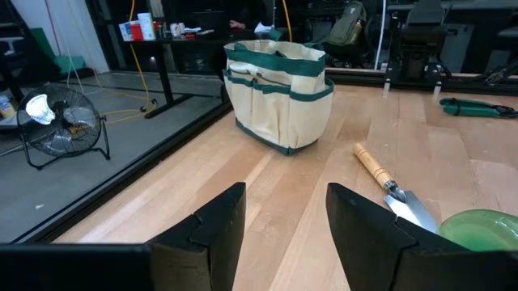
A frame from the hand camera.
### Which direction, left or right, do you sweep the wooden tool handle to get it closer to the gripper, as the camera sees it?
A) right
B) left
B

### With columns numbered from the left edge, is the column shift that would bring the wooden tool handle to the centre positive or negative?
A) positive
B) negative
B

